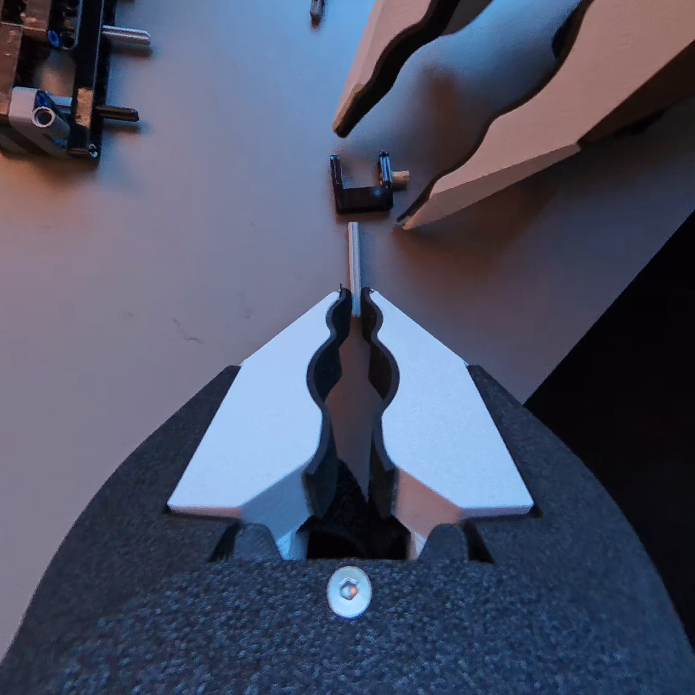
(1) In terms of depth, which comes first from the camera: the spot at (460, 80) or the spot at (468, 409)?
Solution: the spot at (468, 409)
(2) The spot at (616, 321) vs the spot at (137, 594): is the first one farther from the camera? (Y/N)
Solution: Y
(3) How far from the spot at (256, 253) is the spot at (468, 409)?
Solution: 110 mm
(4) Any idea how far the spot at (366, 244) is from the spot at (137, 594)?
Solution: 134 mm
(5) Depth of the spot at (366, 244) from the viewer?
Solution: 156 mm
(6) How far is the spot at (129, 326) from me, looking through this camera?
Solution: 153 mm
